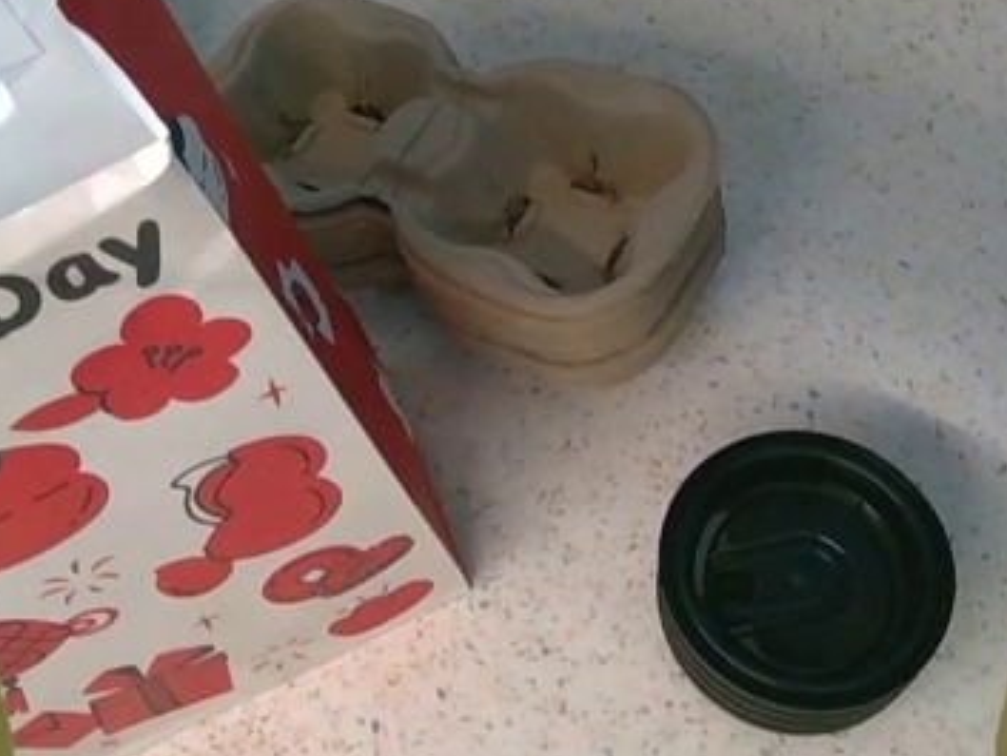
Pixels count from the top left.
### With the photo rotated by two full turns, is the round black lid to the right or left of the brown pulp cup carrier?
right

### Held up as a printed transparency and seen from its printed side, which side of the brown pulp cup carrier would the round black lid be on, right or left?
right

